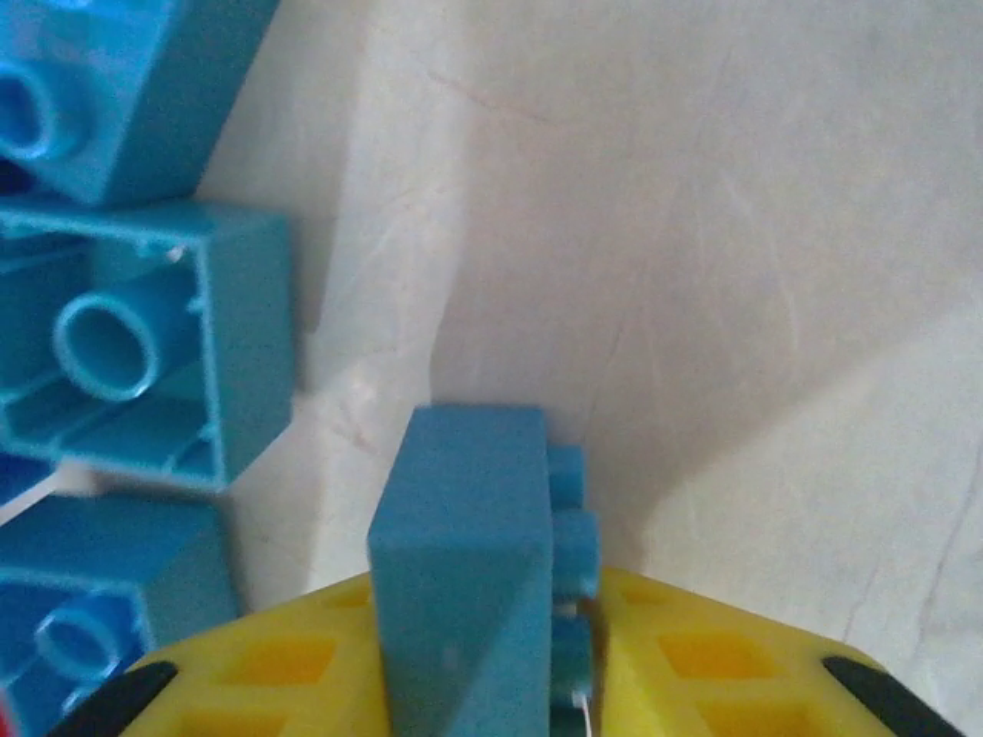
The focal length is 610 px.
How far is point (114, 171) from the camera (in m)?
0.07
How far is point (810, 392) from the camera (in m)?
0.08
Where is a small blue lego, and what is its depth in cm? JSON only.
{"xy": [111, 579], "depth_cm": 8.4}
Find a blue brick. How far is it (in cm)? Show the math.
Pixel: (148, 344)
Edge pixels: (143, 474), (148, 208)
Span in the image = sqrt((148 - 143)^2 + (474 - 208)^2) = 266 px
Real span: about 3.3 cm
Depth = focal length * real span / span in the image = 610 * 3.3 / 266 = 7.6 cm
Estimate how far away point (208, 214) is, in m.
0.07
